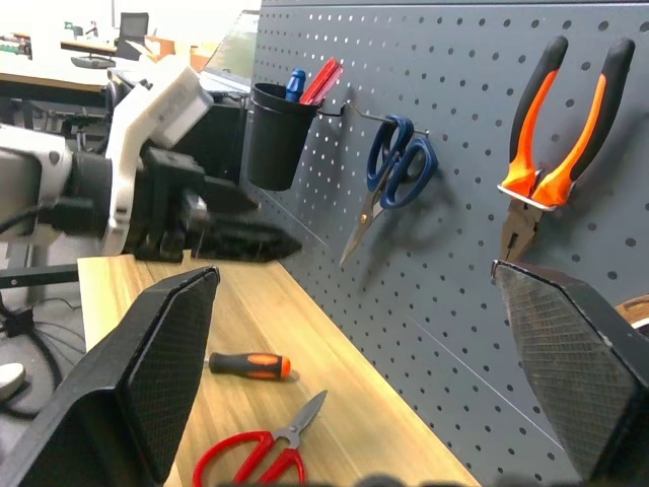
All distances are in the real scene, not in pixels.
Measured point to point, the point at (454, 306) and the point at (398, 129) are seventeen centimetres apart.
Along the camera's viewing axis, the point at (376, 190) is thirty-nine centimetres out.
From the point at (317, 152) to the point at (194, 102) it is thirty-four centimetres.
The z-distance from the camera to the point at (330, 245) is fifty-four centimetres.
Relative to the camera, the point at (454, 306) sits at a depth of thirty-six centimetres.
The depth of the point at (194, 102) is twenty-two centimetres.
Taking the point at (517, 39) as the reference, the point at (398, 129) is farther away by nine centimetres.
The distance from the camera to the point at (317, 152) is fifty-four centimetres.
